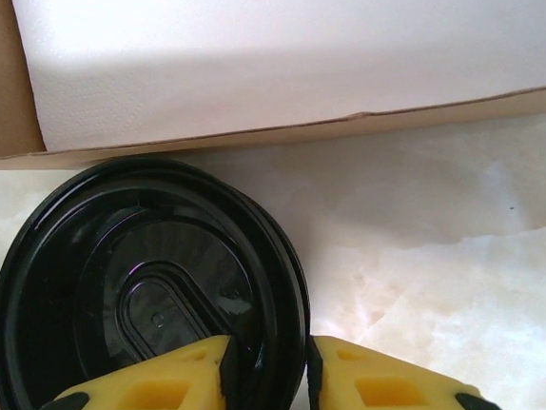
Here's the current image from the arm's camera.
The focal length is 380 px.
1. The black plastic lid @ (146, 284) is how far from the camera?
Close to 114 mm.
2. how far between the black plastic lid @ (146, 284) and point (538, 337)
135 mm
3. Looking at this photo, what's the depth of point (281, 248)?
It's 97 mm away.
